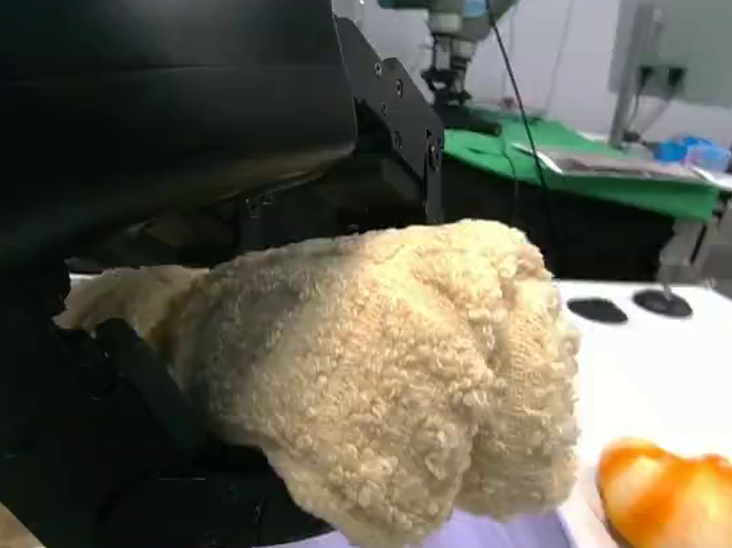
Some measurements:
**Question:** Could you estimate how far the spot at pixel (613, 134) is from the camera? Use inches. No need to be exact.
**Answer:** The spot at pixel (613, 134) sits 56 inches from the camera.

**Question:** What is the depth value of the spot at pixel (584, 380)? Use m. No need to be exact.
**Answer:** In this image, the depth of the spot at pixel (584, 380) is roughly 0.39 meters.

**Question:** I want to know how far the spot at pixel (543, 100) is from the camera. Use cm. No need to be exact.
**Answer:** From the lens, the spot at pixel (543, 100) is about 207 centimeters away.

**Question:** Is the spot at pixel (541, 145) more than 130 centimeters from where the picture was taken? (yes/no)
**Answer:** no

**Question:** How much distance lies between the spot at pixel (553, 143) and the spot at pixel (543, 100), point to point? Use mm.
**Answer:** A string stretched from the spot at pixel (553, 143) to the spot at pixel (543, 100) would measure 1131 millimeters.

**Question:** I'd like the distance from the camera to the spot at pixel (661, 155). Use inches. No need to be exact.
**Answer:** Along the camera's viewing axis, the spot at pixel (661, 155) is 49 inches out.

